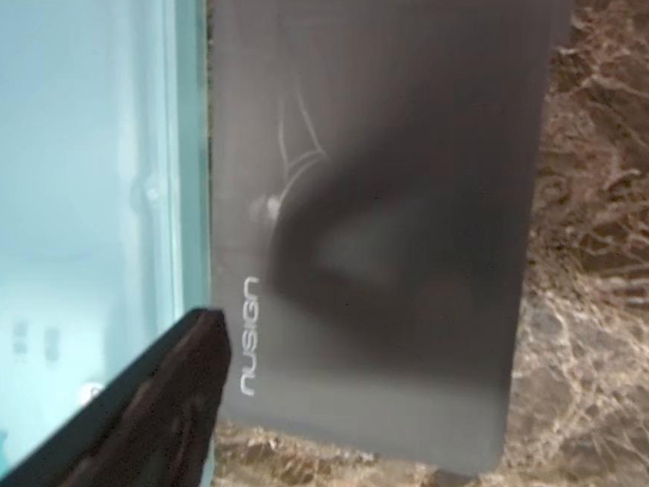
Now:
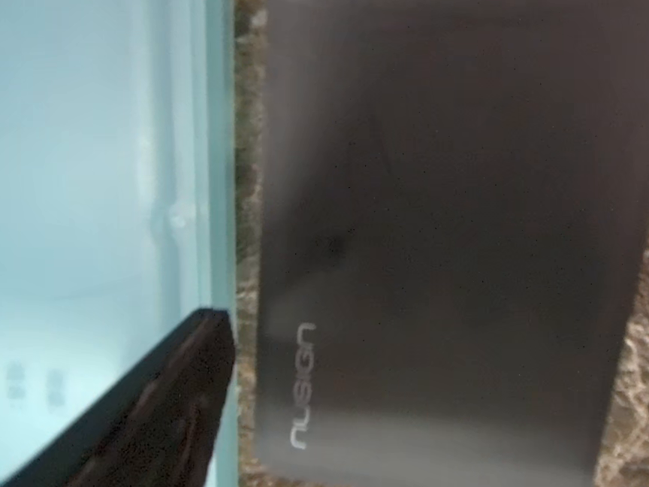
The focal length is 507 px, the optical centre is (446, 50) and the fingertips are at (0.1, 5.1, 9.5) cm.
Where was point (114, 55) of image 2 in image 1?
[103, 52]
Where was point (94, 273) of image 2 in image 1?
[85, 240]
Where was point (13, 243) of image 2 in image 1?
[21, 215]
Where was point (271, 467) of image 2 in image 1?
[234, 425]
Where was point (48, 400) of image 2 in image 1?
[46, 355]
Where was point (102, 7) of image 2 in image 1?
[94, 13]
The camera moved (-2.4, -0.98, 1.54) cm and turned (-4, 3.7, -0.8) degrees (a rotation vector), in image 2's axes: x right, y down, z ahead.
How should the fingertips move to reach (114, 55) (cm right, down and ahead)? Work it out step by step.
Same point in image 1: (103, 52)
Lens distortion: small
Without the rotation = (103, 52) rotated by (4, -3.7, 0.8) degrees = (52, 11)
Disparity in x = 52 - 114 = -62 px
Pixels from centre = 52 - 446 = -394 px
Depth = (focal length * move right - pixels from centre * move ahead) / disparity = (507 * (-2.4) - (-394) * 1.54) / (-62) = (-1216.8 - (-606.76)) / (-62) = -610.04 / (-62) = 9.8 cm
Right of the camera = (x - centre x) * depth / focal length = (114 - 446) * 9.8 / 507 = -6.4 cm
Down from the camera = (y - centre y) * depth / focal length = (55 - 50) * 9.8 / 507 = 0.1 cm
From the fingertips = (right, down, depth) - fingertips = (-6.4, 0.1, 9.8) - (0.1, 5.1, 9.5) = (-6.5, -5.0, 0.3) cm
If I closed now, would that point be between the fingertips? no
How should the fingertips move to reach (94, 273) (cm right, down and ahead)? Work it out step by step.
Same point in image 1: (85, 240)
Lens distortion: small
Without the rotation = (85, 240) rotated by (4, -3.7, 0.8) degrees = (40, 204)
Disparity in y = 204 - 273 = -69 px
Pixels from centre = 204 - 50 = 154 px
Depth = (focal length * move down - pixels from centre * move ahead) / disparity = (507 * (-0.98) - 154 * 1.54) / (-69) = (-496.86 - 237.16) / (-69) = -734.02 / (-69) = 10.6 cm
Right of the camera: about -7.4 cm
Down from the camera: about 4.4 cm
From the fingertips = (right, down, depth) - fingertips = (-7.4, 4.4, 10.6) - (0.1, 5.1, 9.5) = (-7.5, -0.7, 1.1) cm
If I closed now, would that point be between the fingertips? no
